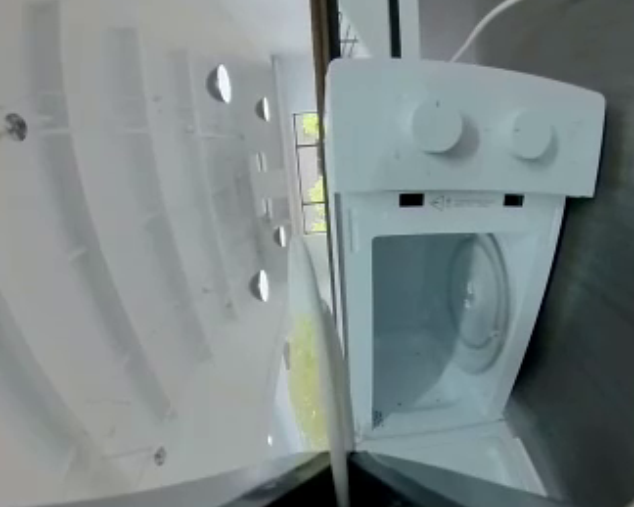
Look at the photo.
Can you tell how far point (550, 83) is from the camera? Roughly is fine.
About 7 in.

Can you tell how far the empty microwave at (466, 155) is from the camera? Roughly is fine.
About 8 in.

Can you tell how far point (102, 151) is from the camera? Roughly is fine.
About 133 in.

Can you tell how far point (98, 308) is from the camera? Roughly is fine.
About 123 in.

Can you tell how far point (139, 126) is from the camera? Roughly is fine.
About 160 in.

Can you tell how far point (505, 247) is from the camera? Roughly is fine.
About 13 in.

